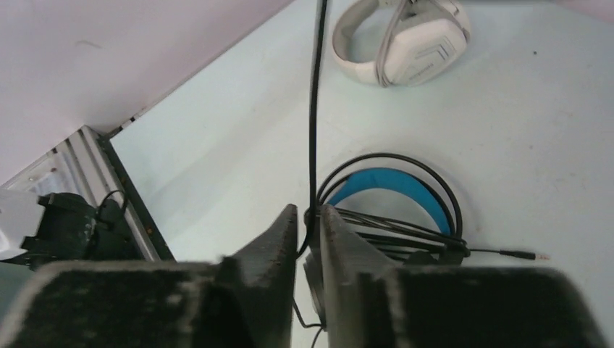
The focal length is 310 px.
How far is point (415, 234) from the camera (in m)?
0.32
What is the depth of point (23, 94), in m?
0.53
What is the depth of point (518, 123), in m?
0.42
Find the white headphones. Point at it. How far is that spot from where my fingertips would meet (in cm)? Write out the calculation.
Where the fingertips would meet: pixel (308, 212), depth ~ 14.9 cm
White headphones: pixel (429, 27), depth ~ 40.0 cm
Ahead = object depth - fingertip depth = 40.0 - 14.9 = 25.1 cm
Right of the fingertips ~ 15.6 cm
Down from the fingertips ~ -20.8 cm
Straight-line distance = sqrt(ahead**2 + right**2 + down**2) = sqrt(25.1**2 + 15.6**2 + (-20.8)**2) = 36.1 cm
